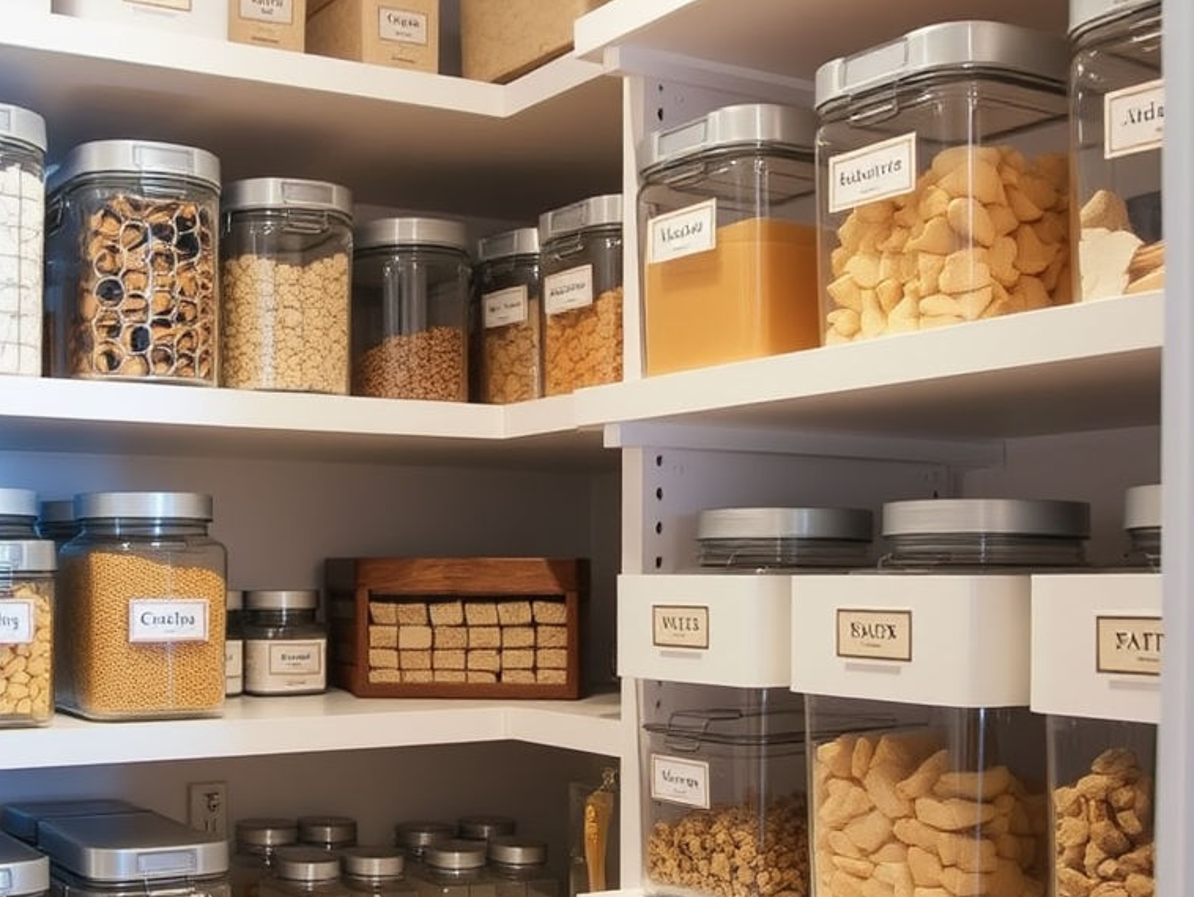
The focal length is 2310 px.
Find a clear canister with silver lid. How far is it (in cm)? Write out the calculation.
Pixel: (942, 180)
Edges: (904, 331), (982, 26)
Apparent size = sqrt((982 - 904)**2 + (331 - 26)**2) = 315 px
Physical size ~ 21.4 cm
Depth = focal length * physical size / apparent size = 2310 * 21.4 / 315 = 156.9 cm
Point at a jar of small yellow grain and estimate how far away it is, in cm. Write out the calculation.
Pixel: (140, 607)
Edges: (140, 714), (144, 494)
Apparent size = sqrt((144 - 140)**2 + (714 - 494)**2) = 220 px
Physical size ~ 19.5 cm
Depth = focal length * physical size / apparent size = 2310 * 19.5 / 220 = 204.8 cm
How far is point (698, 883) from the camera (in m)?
1.817
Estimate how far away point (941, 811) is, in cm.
156.4
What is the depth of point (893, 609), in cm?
158.6
